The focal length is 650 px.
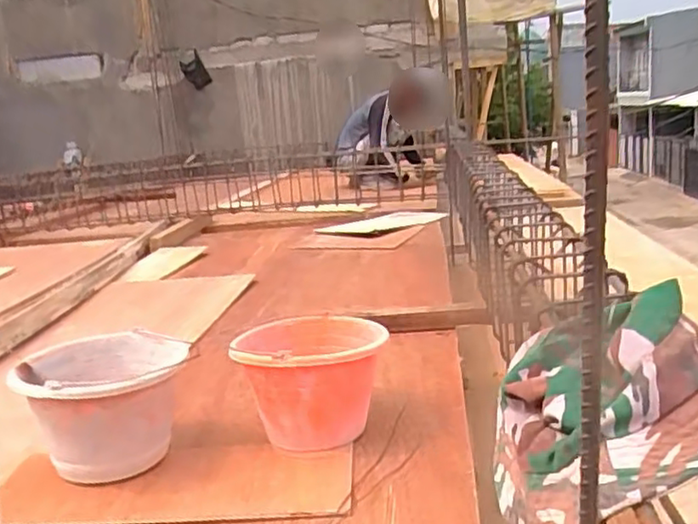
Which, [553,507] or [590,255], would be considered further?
[553,507]

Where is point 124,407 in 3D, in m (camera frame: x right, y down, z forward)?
(-0.322, 0.209, 0.937)

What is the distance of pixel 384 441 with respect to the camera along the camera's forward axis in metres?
1.048

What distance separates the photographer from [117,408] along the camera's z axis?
3.052ft

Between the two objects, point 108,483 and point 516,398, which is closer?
point 516,398

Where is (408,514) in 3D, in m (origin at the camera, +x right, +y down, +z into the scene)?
(0.078, 0.330, 0.853)

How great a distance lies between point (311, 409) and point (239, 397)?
0.351 metres

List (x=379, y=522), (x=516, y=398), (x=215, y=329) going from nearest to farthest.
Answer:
(x=516, y=398) → (x=379, y=522) → (x=215, y=329)

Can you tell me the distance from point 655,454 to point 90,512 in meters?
0.749

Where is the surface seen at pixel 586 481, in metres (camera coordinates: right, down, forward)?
(0.141, 0.131, 0.386)

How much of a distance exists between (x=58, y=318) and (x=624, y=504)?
1.817 m

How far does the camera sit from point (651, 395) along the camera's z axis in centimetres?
45.6

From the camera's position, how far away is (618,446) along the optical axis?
0.445 meters

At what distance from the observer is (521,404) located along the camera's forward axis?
1.881ft

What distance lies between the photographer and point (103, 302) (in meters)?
2.059

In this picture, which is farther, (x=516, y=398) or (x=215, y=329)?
(x=215, y=329)

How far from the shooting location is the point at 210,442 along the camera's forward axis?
1.093 m

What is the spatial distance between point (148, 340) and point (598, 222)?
91.7 cm

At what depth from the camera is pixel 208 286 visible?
2.188m

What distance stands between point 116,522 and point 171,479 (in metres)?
0.119

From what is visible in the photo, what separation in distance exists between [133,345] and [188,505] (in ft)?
1.069

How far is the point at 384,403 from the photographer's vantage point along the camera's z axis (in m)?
1.199

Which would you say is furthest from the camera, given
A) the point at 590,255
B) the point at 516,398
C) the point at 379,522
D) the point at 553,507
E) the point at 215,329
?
the point at 215,329
